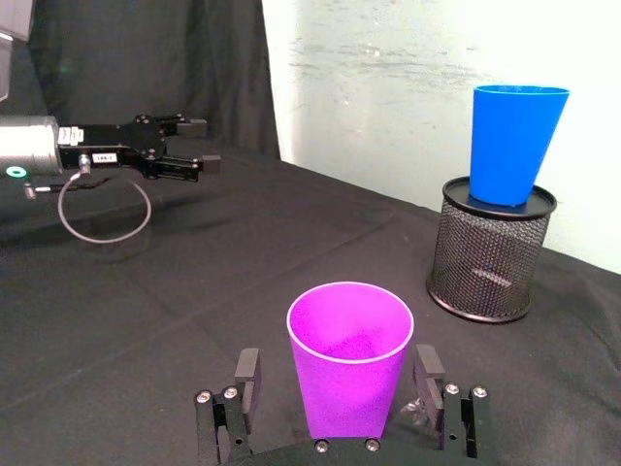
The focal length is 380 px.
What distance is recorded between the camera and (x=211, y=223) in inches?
19.08

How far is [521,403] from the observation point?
0.24 meters

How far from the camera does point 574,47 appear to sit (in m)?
0.58

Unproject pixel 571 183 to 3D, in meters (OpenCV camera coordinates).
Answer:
(0.443, -0.084, 0.640)

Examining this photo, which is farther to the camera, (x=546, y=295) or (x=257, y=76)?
(x=257, y=76)

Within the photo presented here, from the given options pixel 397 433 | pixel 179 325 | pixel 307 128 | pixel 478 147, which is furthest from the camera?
pixel 307 128

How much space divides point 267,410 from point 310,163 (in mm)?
930

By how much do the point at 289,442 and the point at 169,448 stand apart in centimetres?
6.9

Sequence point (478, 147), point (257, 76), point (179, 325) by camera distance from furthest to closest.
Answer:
point (257, 76) > point (179, 325) > point (478, 147)

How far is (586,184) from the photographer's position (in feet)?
2.05

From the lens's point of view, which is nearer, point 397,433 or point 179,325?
point 397,433

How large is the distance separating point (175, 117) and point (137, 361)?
0.29 metres

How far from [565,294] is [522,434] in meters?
0.17

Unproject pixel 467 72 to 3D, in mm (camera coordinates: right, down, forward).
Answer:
(294, -301, 708)

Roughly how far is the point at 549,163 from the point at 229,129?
2.476 ft

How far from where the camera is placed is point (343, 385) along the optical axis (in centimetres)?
16.8

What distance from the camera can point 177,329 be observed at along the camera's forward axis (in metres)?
0.31

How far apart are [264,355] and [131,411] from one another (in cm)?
9.2

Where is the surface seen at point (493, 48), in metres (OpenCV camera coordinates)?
(0.321, -0.325, 0.662)

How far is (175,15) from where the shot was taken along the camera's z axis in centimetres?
82.7

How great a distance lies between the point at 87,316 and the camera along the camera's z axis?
0.32 metres

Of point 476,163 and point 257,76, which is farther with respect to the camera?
point 257,76

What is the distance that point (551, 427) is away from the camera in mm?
226
